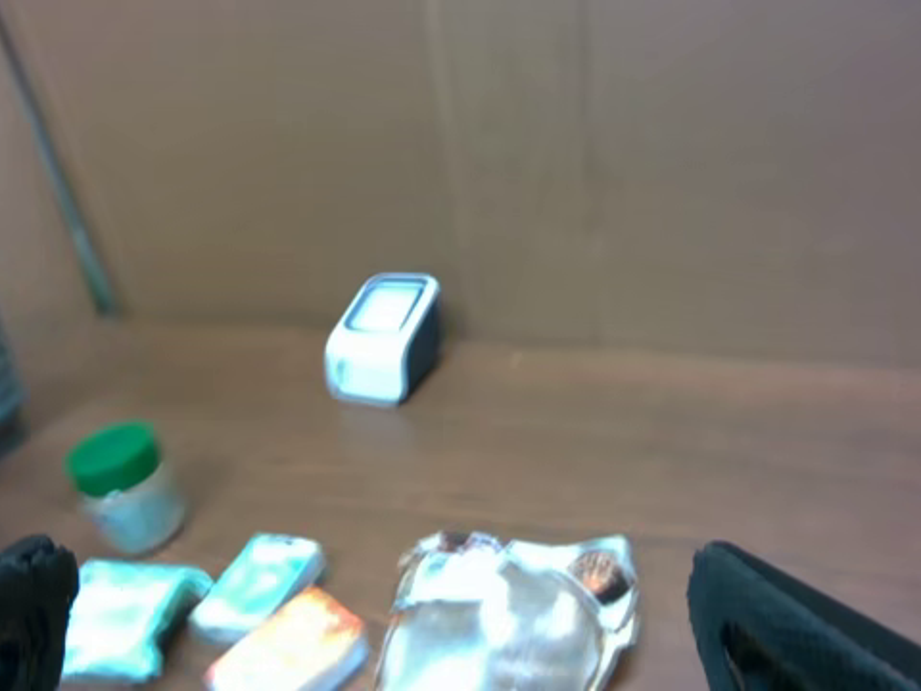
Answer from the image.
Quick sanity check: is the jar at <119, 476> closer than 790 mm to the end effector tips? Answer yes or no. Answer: Yes.
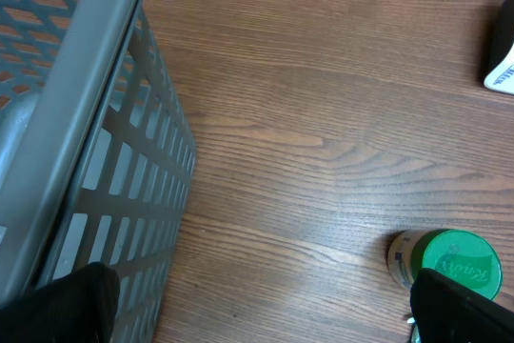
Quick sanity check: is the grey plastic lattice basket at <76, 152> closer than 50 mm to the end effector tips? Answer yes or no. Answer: No.
